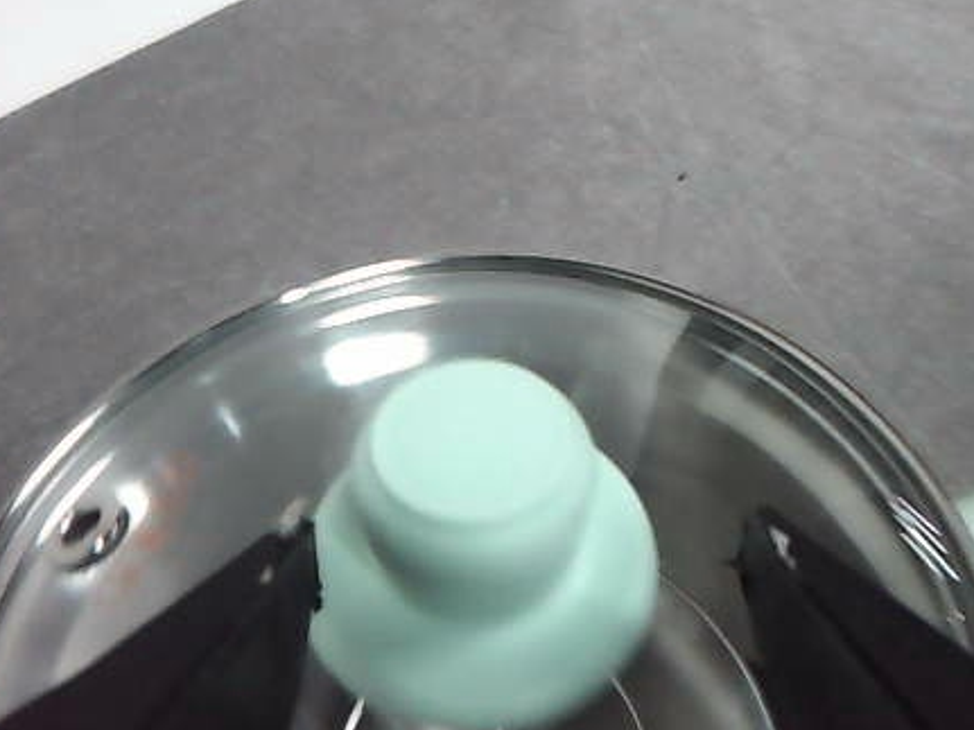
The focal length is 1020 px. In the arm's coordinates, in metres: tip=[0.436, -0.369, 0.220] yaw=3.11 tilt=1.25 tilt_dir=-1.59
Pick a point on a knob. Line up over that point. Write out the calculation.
Knob: pixel (477, 536)
Spot straight below the gripper: (541, 584)
Gap right in the picture ≈ -0.007 m
Gap up in the picture ≈ 0.003 m
Picture right, in the arm's axes = (cos(yaw), sin(yaw)) = (cos(3.11), sin(3.11)) = (-1.000, 0.032)
Picture up, in the arm's axes = (-sin(yaw), cos(yaw)) = (-0.032, -1.000)
Move = gap right × picture right + gap up × picture up = -0.007 × (-1.000, 0.032) + 0.003 × (-0.032, -1.000) = (0.007, -0.003) m
New position = tip + move = (0.436, -0.369) + (0.007, -0.003) = (0.443, -0.372) m
Distance to move = √(0.007² + (-0.003)²) = 0.008 m
Lined up before moving (within 0.02 m)? 0.008 < 0.02, so yes
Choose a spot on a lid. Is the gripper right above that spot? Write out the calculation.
Lid: pixel (242, 435)
Spot straight below the gripper: (541, 584)
Gap right in the picture ≈ -0.059 m
Gap up in the picture ≈ 0.061 m
Picture right, in the arm's axes = (cos(yaw), sin(yaw)) = (cos(3.11), sin(3.11)) = (-1.000, 0.032)
Picture up, in the arm's axes = (-sin(yaw), cos(yaw)) = (-0.032, -1.000)
Move = gap right × picture right + gap up × picture up = -0.059 × (-1.000, 0.032) + 0.061 × (-0.032, -1.000) = (0.057, -0.063) m
New position = tip + move = (0.436, -0.369) + (0.057, -0.063) = (0.493, -0.432) m
Distance to move = √(0.057² + (-0.063)²) = 0.085 m
Lined up (within 0.02 m)? 0.085 ≥ 0.02, so no
